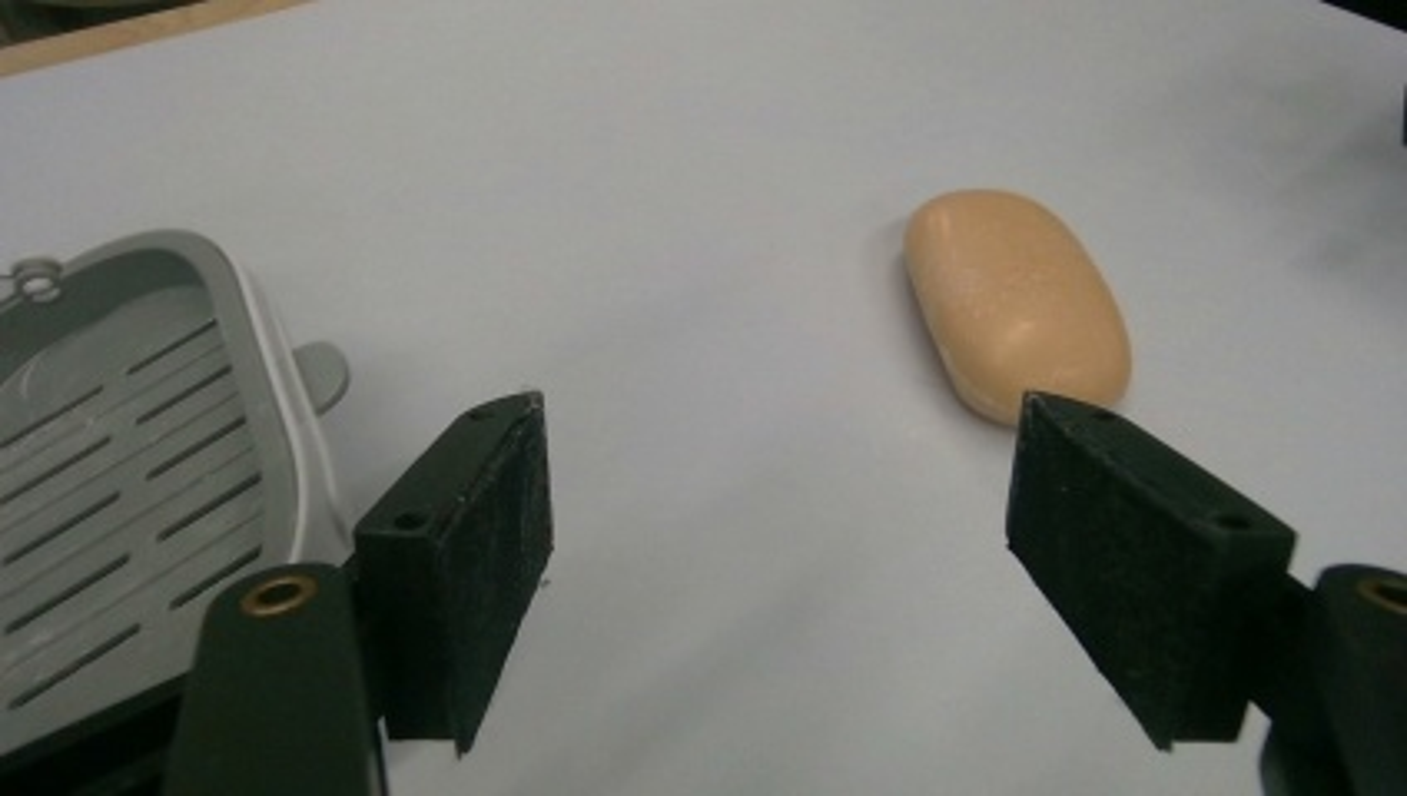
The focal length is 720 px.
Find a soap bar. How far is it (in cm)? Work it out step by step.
Location: (1017, 303)
Endpoints: (926, 334), (1103, 275)
Apparent size = sqrt((1103 - 926)**2 + (334 - 275)**2) = 187 px
True size ~ 5.6 cm
Distance = focal length * true size / apparent size = 720 * 5.6 / 187 = 21.6 cm
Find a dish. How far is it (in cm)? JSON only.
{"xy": [134, 482], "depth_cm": 15.0}
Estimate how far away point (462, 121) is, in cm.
28.8
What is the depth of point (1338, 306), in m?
0.240
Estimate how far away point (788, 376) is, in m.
0.214
